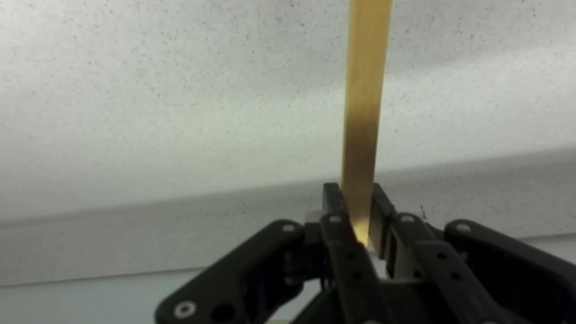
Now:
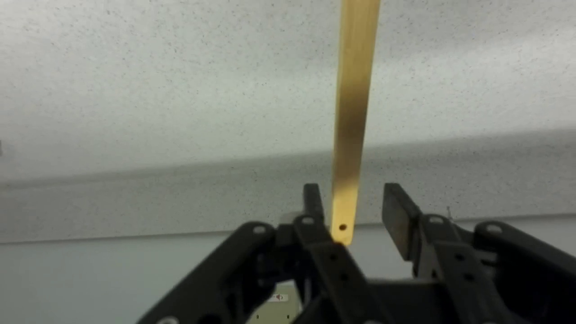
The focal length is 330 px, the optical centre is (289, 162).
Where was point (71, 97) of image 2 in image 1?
[54, 141]
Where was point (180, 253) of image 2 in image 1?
[169, 290]
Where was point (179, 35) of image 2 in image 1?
[161, 81]
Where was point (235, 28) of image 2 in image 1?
[217, 73]
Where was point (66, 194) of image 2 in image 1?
[50, 232]
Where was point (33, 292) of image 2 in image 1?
out of view
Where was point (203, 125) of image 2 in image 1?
[189, 161]
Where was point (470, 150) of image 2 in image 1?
[454, 175]
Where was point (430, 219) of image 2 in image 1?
on the gripper
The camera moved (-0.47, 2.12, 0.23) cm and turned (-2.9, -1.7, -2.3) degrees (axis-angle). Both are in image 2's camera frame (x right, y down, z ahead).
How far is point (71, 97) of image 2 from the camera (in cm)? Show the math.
In image 1: (54, 141)
Lens distortion: small
Corrected for the turn = (54, 141) rotated by (2.9, 1.7, 2.3) degrees = (69, 116)
Parallax in y = 116 − 97 = 19 px
Pixels from centre = 116 − 162 = -46 px
Depth = (focal length × move down − pixels from centre × move ahead) ÷ parallax = (330 × 2.12 − (-46) × 0.23) ÷ 19 = (699.6 − (-10.58)) ÷ 19 = 710.18 ÷ 19 = 37.4 cm
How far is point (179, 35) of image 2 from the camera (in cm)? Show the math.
In image 1: (161, 81)
Lens distortion: small
Corrected for the turn = (161, 81) rotated by (2.9, 1.7, 2.3) degrees = (174, 59)
Parallax in y = 59 − 35 = 24 px
Pixels from centre = 59 − 162 = -103 px
Depth = (focal length × move down − pixels from centre × move ahead) ÷ parallax = (330 × 2.12 − (-103) × 0.23) ÷ 24 = (699.6 − (-23.69)) ÷ 24 = 723.29 ÷ 24 = 30.1 cm
